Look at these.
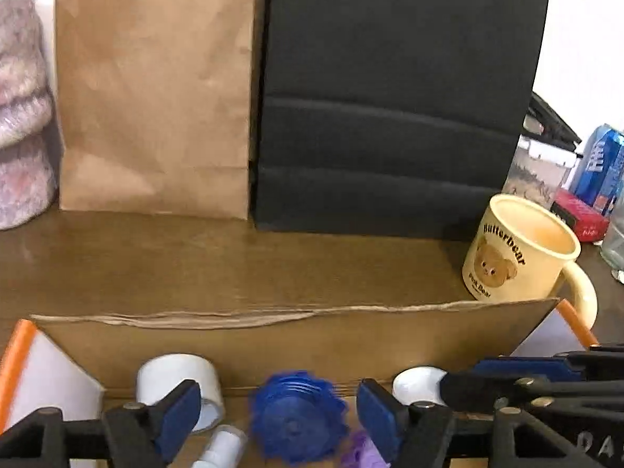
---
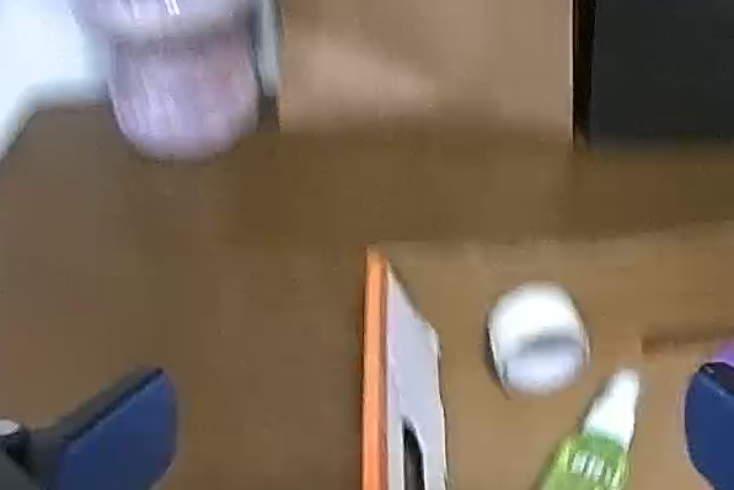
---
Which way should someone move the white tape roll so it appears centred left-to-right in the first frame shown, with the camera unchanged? right
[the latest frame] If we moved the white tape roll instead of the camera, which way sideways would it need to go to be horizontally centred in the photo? left
